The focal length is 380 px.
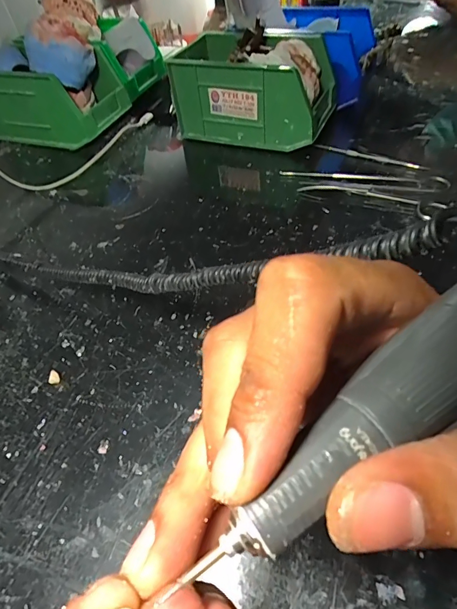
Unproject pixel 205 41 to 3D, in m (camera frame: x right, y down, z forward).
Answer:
(-0.028, -0.318, 0.463)

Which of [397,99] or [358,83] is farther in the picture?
[397,99]

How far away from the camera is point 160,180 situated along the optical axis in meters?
0.418

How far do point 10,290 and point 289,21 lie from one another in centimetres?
47.1

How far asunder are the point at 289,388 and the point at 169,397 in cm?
18.2

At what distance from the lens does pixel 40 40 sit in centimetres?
41.5

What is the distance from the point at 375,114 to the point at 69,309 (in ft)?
1.363

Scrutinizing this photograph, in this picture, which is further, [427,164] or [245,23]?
[245,23]

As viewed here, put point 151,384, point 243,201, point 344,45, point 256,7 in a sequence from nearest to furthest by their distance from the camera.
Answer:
point 151,384
point 243,201
point 344,45
point 256,7

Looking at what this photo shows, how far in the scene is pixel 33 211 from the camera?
0.401m

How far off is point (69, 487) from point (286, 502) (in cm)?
18.4

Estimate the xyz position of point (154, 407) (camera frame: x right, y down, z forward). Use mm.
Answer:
(-48, 66, 246)

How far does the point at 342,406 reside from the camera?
0.290 ft

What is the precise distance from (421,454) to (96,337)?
0.252 meters

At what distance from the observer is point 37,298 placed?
319mm

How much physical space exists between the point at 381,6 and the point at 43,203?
823mm

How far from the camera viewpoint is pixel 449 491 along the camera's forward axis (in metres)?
0.073

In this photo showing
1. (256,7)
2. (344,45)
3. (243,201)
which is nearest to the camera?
(243,201)

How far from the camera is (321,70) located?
0.430 meters

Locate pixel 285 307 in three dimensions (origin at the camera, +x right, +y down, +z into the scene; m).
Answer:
(0.012, 0.001, 0.084)

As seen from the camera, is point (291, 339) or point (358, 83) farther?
point (358, 83)

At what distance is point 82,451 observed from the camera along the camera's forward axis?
231mm

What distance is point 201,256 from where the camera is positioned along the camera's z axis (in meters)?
0.332
